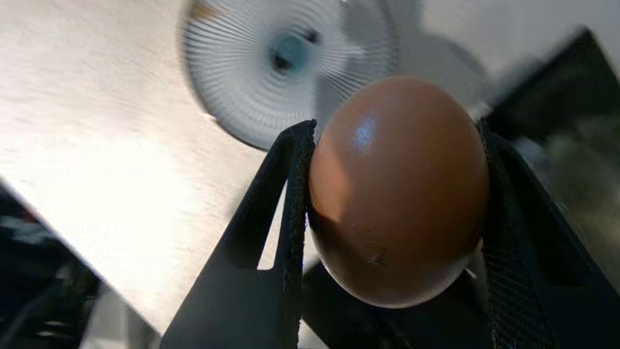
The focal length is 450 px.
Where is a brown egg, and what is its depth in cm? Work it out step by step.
Pixel: (400, 172)
Endpoints: (310, 192), (487, 192)
Span in pixels = 487 - 310 = 177 px
Physical span ≈ 3.9 cm
Distance from the camera = focal length × physical span / span in pixels = 450 × 3.9 / 177 = 9.9 cm
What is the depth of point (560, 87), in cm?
46.4
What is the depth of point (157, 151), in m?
0.391
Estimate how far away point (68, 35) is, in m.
0.361
